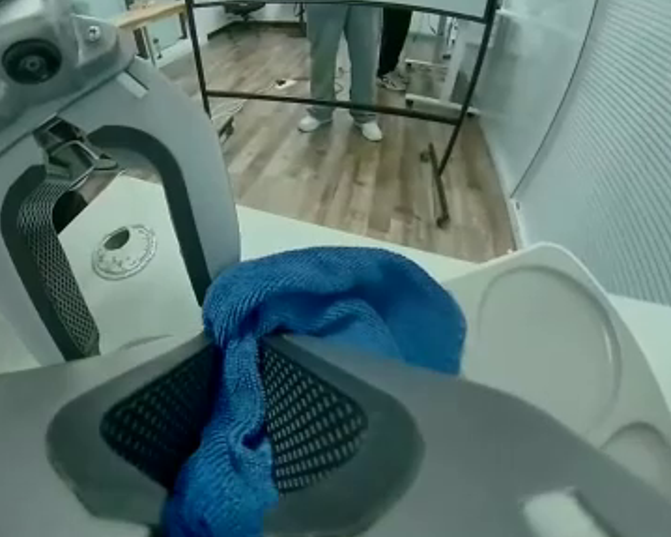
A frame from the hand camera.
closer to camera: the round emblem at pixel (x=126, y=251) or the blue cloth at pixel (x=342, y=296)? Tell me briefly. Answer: Should be the blue cloth.
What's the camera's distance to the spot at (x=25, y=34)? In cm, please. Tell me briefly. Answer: I'd estimate 2.6 centimetres.
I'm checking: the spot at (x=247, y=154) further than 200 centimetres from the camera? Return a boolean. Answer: false
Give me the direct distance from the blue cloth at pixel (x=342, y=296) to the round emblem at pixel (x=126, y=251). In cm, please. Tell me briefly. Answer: I get 21.9 centimetres.
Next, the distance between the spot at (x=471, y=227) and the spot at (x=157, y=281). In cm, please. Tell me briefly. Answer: I'd say 141.4 centimetres.
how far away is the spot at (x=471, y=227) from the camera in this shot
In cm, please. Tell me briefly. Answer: Its depth is about 136.1 centimetres.
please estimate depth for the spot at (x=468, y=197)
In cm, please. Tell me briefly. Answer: Approximately 147.3 centimetres.
